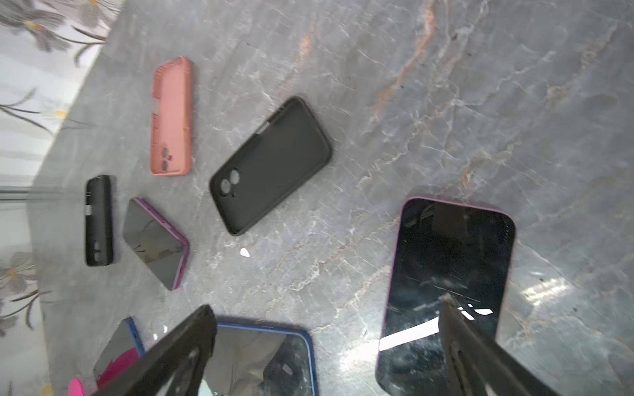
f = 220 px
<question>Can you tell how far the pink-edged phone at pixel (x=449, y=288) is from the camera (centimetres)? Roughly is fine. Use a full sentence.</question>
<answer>Seen from the camera, the pink-edged phone at pixel (x=449, y=288) lies at a depth of 16 centimetres.</answer>
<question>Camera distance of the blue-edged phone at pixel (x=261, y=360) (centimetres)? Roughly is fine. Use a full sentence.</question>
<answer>From the viewpoint of this photo, the blue-edged phone at pixel (x=261, y=360) is 24 centimetres away.</answer>
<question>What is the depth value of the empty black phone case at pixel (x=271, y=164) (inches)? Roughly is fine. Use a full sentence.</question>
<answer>The camera is separated from the empty black phone case at pixel (x=271, y=164) by 9 inches.</answer>
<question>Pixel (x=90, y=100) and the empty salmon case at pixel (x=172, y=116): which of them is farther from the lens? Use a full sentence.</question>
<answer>Of pixel (x=90, y=100) and the empty salmon case at pixel (x=172, y=116), the one with the larger depth is pixel (x=90, y=100).</answer>
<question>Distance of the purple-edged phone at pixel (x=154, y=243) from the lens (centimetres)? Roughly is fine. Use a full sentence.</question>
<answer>The purple-edged phone at pixel (x=154, y=243) has a depth from the camera of 32 centimetres.</answer>
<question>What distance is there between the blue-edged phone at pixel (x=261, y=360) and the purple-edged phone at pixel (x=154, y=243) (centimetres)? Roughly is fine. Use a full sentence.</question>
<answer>The real-world distance between the blue-edged phone at pixel (x=261, y=360) and the purple-edged phone at pixel (x=154, y=243) is approximately 21 centimetres.</answer>
